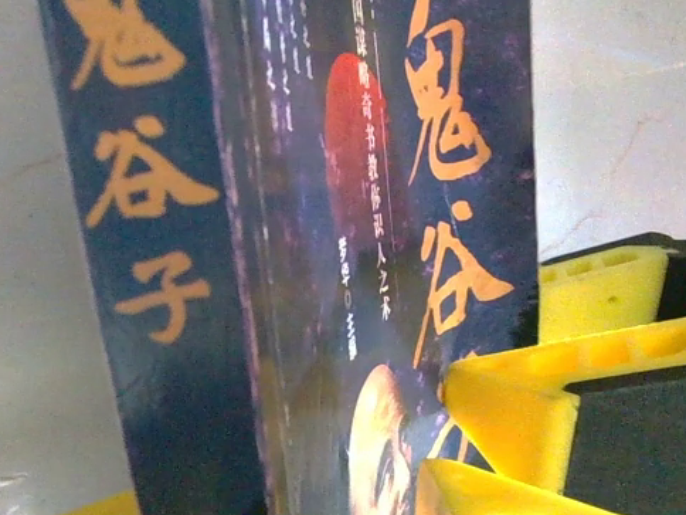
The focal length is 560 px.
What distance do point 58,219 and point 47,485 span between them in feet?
0.170

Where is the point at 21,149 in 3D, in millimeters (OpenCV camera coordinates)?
(-57, -19, 96)

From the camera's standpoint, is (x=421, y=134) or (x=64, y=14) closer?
(x=64, y=14)

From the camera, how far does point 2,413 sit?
98mm

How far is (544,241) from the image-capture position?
0.204 meters

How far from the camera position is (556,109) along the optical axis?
0.200 metres

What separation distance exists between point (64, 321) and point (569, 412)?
3.94 inches

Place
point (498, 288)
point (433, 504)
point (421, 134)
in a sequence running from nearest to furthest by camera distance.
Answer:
point (433, 504)
point (421, 134)
point (498, 288)

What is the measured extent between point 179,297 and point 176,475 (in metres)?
0.018

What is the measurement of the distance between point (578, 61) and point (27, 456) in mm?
208

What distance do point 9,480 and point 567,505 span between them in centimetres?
9.6

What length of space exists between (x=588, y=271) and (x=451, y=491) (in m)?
0.113

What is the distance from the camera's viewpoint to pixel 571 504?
0.073 meters

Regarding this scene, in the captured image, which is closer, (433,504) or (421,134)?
(433,504)

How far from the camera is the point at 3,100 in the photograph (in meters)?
0.094

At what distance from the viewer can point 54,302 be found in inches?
4.02

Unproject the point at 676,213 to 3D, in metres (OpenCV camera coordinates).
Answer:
(0.161, -0.021, 0.275)

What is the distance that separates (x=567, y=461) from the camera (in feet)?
0.377

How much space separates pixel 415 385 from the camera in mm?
124

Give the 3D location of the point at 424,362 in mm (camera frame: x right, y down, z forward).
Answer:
(19, 24, 128)

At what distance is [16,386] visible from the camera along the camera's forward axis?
0.325ft

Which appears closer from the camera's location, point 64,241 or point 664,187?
point 64,241

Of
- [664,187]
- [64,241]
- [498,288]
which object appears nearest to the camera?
[64,241]
